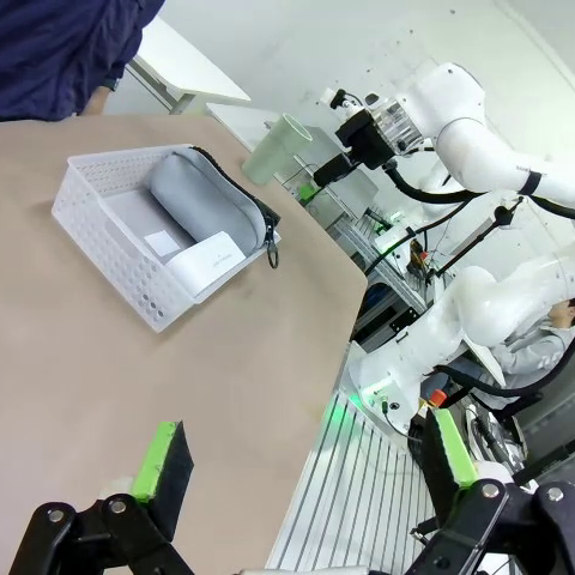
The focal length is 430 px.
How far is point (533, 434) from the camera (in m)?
2.925
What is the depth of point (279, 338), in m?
0.636
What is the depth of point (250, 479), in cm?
42.5
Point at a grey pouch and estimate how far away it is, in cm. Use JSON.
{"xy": [209, 204], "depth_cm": 61.4}
